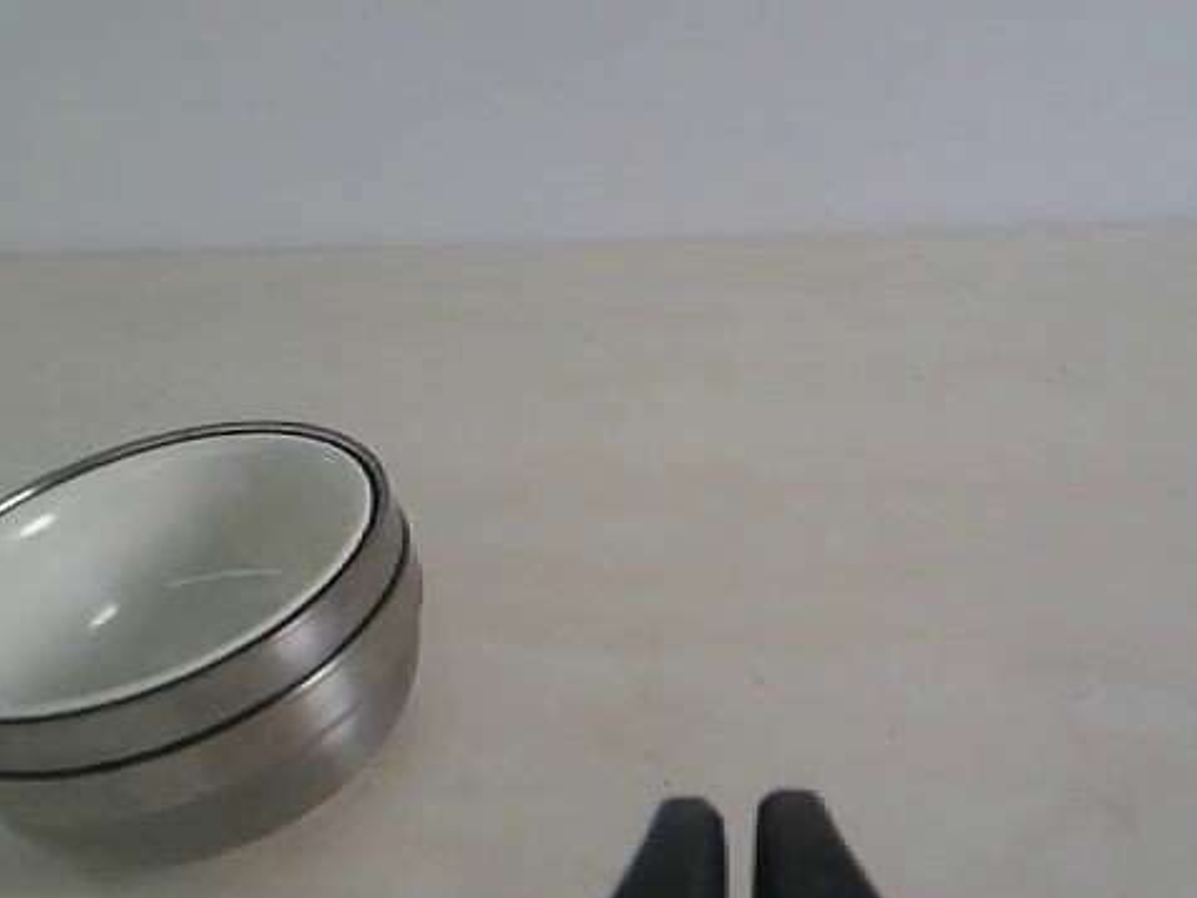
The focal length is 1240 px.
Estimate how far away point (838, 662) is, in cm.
40.2
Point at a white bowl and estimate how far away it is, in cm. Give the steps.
Position in the image: (157, 569)
Edge pixels: (181, 431), (181, 861)
Span in pixels = 861 - 431 = 430 px
Real span: about 13.8 cm
Depth = focal length * real span / span in pixels = 1240 * 13.8 / 430 = 39.8 cm
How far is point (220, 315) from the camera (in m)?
0.692
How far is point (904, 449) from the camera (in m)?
0.503
